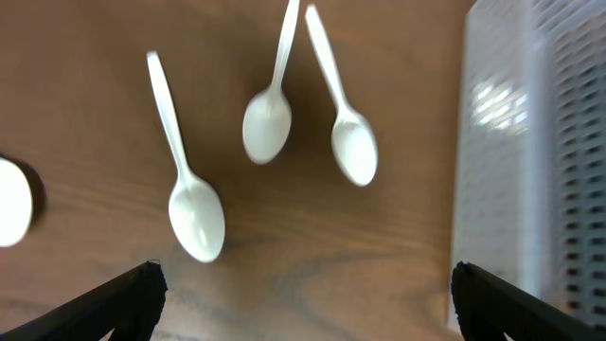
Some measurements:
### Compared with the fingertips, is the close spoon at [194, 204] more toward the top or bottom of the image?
The close spoon at [194, 204] is nearer the top of the image than the fingertips.

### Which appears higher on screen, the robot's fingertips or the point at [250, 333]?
The robot's fingertips are higher in the image.

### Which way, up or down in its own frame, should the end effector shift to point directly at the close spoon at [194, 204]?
It's down in the gripper's frame.

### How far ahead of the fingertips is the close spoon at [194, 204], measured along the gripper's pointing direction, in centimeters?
Looks like 12 centimeters.

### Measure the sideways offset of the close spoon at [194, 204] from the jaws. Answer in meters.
0.08 meters to the left or so.

